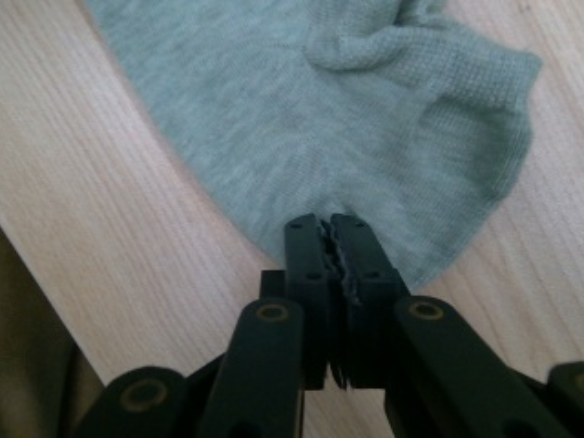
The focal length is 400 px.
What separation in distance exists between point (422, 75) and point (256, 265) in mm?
66

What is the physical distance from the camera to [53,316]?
157 mm

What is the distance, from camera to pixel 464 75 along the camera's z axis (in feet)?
0.29

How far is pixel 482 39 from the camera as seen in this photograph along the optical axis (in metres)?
0.10

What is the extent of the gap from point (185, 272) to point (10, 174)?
0.06 meters

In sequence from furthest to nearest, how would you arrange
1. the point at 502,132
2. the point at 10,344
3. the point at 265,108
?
the point at 10,344 > the point at 265,108 > the point at 502,132

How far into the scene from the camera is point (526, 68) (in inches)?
3.41

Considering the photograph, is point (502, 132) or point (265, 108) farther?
point (265, 108)

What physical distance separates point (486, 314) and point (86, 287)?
4.62 inches

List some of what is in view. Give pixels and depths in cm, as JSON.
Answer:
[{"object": "sock", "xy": [287, 110], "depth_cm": 11.0}]

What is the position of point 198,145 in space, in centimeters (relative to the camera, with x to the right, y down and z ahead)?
(-2.7, -2.1, 11.3)

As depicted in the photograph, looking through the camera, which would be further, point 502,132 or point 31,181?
point 31,181

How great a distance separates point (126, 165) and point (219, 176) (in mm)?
28

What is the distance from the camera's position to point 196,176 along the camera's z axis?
114 mm

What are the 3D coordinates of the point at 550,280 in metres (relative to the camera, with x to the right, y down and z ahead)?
(0.072, 0.017, 0.110)

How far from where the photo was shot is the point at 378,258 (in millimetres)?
73

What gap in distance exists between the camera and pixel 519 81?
86mm

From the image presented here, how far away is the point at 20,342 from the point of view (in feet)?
0.48
